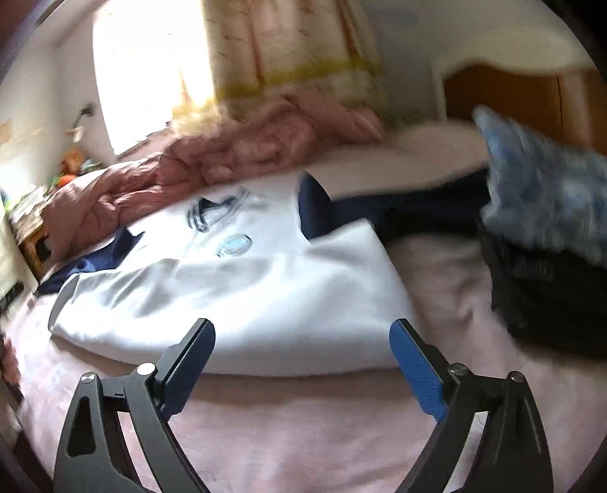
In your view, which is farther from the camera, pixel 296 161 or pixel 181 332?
pixel 296 161

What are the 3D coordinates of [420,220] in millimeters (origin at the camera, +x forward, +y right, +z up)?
(292, 162, 47)

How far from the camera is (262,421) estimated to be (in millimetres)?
126

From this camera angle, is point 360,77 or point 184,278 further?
point 360,77

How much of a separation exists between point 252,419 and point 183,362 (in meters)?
0.092

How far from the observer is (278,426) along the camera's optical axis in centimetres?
12.2

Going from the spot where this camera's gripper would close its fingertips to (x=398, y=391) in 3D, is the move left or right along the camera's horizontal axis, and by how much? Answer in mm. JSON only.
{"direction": "right", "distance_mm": 62}

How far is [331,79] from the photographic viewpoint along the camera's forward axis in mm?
867

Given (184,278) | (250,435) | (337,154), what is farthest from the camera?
(337,154)

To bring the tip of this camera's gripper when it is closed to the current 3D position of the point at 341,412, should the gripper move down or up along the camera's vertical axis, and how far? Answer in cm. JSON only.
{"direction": "down", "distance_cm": 6.5}

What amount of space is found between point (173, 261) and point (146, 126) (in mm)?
1672

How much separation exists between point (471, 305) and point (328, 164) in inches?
22.17

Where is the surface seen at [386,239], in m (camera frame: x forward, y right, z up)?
(0.274, 0.102, 0.018)

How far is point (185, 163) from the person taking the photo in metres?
0.718

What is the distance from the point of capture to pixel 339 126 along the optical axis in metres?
0.760

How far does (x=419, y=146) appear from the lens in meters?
0.584

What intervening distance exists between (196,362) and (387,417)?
11.8cm

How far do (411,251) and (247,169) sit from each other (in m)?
0.575

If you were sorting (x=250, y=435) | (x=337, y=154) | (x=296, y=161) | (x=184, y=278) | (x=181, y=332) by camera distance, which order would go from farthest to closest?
(x=337, y=154) → (x=296, y=161) → (x=184, y=278) → (x=181, y=332) → (x=250, y=435)

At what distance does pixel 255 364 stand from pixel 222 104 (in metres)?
1.226

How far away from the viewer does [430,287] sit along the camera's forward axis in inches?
7.85

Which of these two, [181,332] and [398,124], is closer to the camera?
[181,332]

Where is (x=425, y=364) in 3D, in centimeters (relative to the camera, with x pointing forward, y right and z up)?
(7.0, 4.5, -4.1)

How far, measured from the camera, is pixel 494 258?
147 mm

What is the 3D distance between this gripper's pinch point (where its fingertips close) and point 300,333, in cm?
3.0

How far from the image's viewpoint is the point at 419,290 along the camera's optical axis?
19.9 cm

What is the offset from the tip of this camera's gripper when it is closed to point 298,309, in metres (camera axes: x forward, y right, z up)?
(0.038, -0.005, -0.003)
